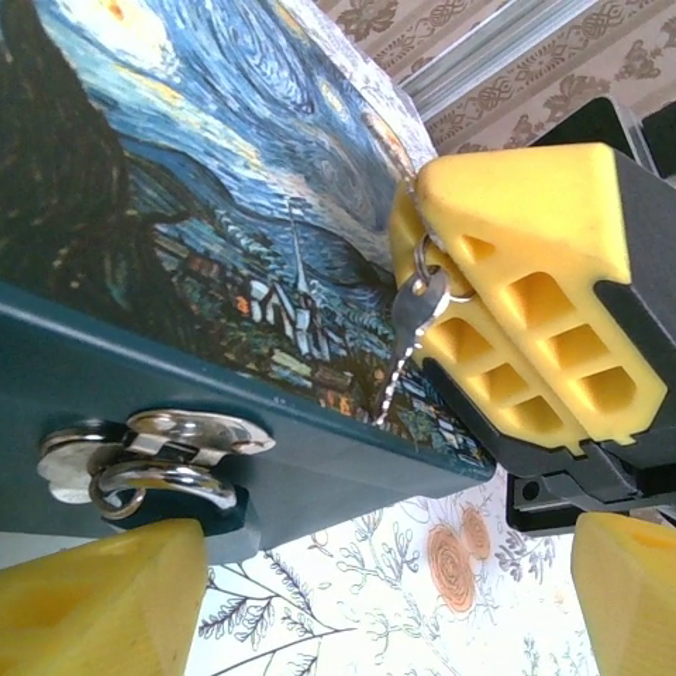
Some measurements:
To point right at the blue box seen at <176, 183>, I need to shift 1.2 inches to the left and 2.3 inches up.
The along-axis distance from the fingertips to the blue box seen at <176, 183> works out to 0.3 inches.
For alignment with the padlock seen at <155, 476>, the direction of travel is left.
Moving straight along its axis, the tool tip reaches the level of the key seen at <418, 299> after 1.1 inches.
In the wrist camera view, aligning the jaws with the key seen at <418, 299> takes a move of 0.2 inches to the right and 1.3 inches up.
